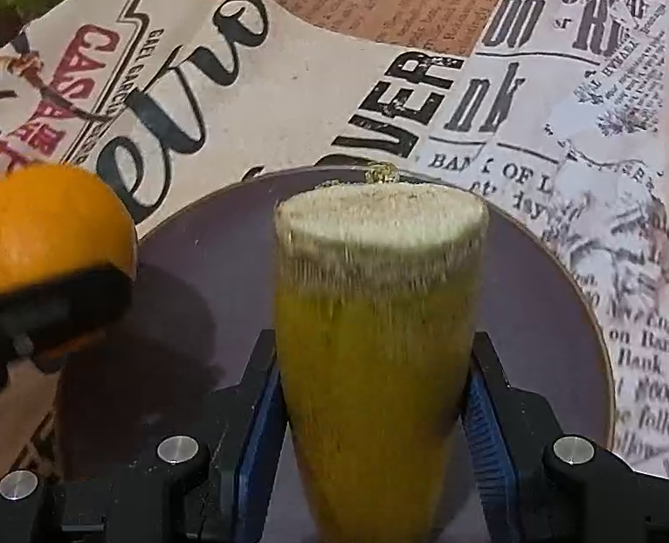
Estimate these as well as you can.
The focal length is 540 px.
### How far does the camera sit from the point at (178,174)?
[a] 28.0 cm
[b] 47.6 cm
[a]

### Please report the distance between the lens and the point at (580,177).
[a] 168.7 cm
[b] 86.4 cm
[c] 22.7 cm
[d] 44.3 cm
[c]

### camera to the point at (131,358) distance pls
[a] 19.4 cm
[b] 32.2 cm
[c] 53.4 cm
[a]

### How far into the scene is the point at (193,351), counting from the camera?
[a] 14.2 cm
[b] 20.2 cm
[b]

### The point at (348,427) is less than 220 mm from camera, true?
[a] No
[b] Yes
[b]

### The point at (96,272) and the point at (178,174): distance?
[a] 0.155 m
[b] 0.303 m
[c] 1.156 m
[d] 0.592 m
[a]

